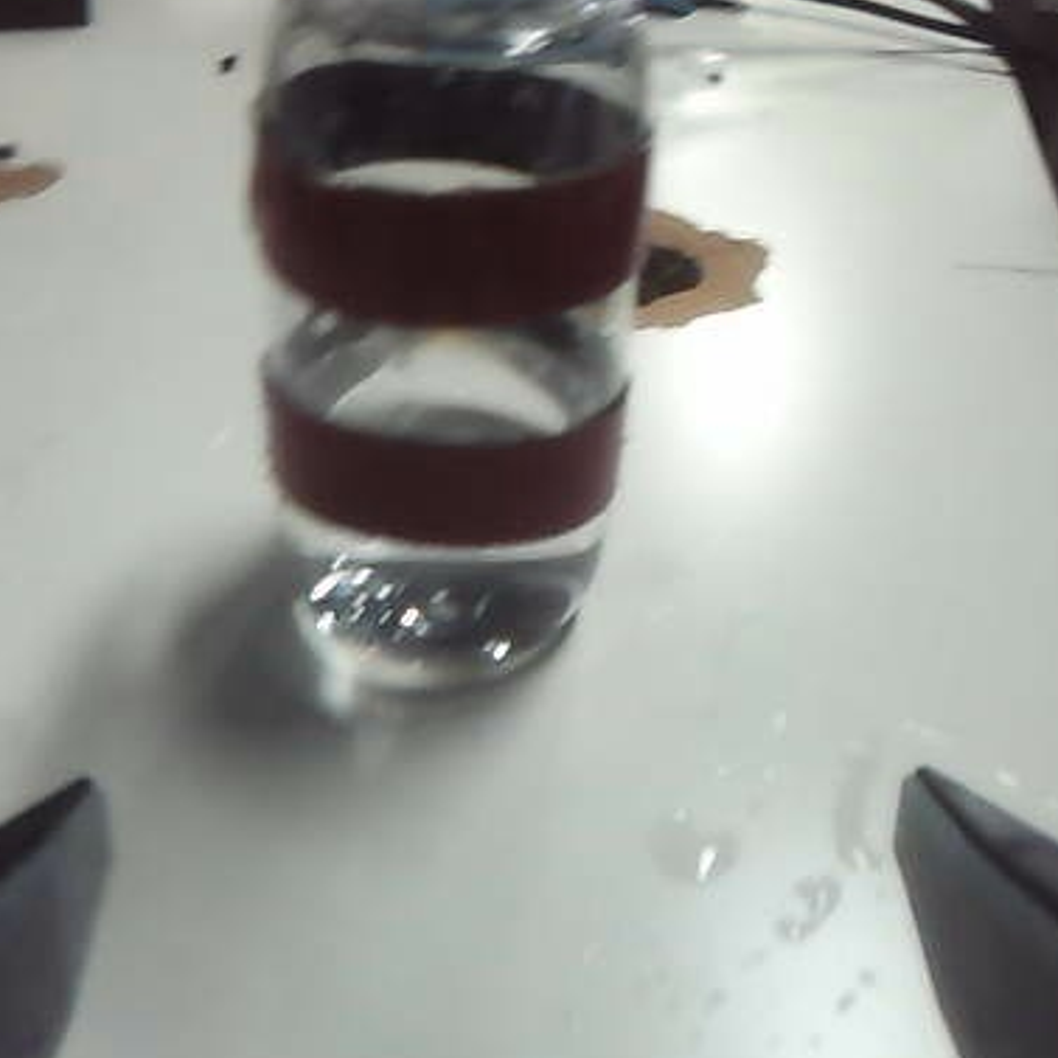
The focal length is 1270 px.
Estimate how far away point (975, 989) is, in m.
0.101
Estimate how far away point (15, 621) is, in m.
0.259
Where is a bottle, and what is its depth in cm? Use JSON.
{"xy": [450, 144], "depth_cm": 18.0}
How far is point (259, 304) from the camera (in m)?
0.349
